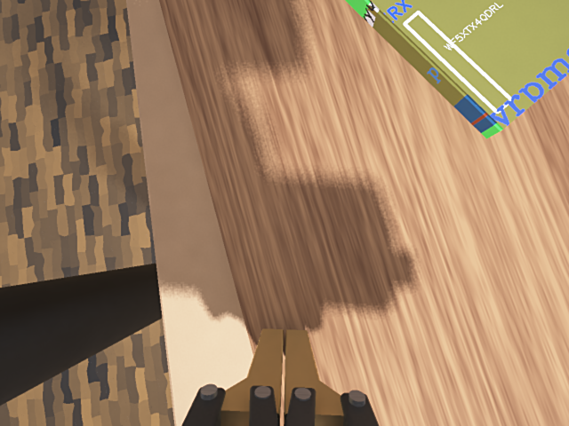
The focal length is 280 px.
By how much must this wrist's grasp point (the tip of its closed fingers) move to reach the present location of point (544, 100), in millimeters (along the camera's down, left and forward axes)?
(-108, -117, 4)

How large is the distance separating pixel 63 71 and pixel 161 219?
1.432 metres

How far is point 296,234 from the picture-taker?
5.03 inches

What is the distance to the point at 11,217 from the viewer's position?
109.0 centimetres

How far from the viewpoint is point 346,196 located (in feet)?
0.418

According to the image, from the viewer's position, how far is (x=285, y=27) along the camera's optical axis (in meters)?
0.138

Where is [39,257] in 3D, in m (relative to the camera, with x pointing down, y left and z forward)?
(0.173, 0.944, 1.064)

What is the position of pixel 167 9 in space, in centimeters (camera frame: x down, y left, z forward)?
(-10.7, 6.1, 14.5)

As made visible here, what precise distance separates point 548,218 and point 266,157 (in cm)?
12.7

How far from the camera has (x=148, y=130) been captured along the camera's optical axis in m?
0.140

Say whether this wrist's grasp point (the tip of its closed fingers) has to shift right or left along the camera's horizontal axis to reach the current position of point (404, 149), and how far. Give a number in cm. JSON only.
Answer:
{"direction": "right", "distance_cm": 5.6}

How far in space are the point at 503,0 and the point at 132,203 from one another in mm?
1151

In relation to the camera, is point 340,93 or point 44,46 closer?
point 340,93

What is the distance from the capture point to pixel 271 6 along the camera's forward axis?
0.140 m

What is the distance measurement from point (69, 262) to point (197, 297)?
121.4cm

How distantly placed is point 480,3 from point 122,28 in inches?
55.80

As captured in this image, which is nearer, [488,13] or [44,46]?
[488,13]

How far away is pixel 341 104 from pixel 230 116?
0.054 meters

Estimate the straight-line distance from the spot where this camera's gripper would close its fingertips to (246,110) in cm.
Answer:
11.1

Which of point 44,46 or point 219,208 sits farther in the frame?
point 44,46

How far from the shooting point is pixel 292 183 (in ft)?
0.427

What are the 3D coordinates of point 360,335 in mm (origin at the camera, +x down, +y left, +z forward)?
(54, -33, 121)

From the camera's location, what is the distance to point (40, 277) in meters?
1.056

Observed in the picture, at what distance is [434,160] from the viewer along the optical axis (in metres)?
0.125
